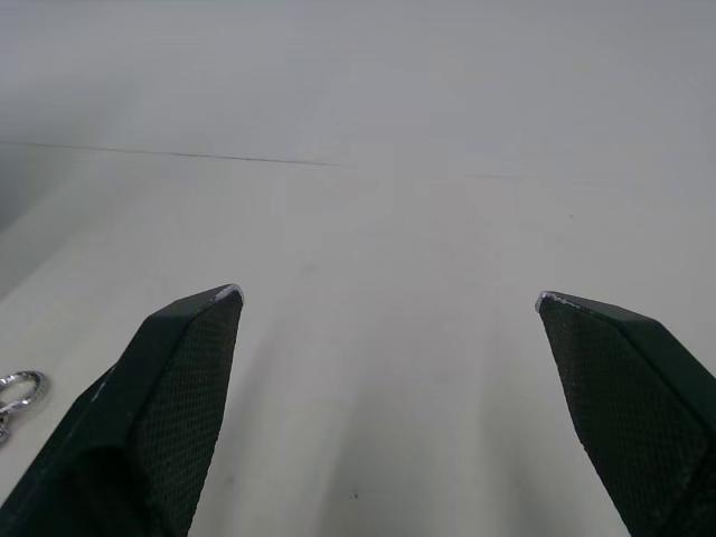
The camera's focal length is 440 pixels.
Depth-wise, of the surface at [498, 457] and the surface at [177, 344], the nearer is the surface at [177, 344].
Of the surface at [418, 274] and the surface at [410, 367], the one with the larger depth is the surface at [418, 274].
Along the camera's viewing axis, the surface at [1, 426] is 0.13 metres out.
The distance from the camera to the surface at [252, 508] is 0.11 metres.
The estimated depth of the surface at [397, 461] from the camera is 0.12 metres.
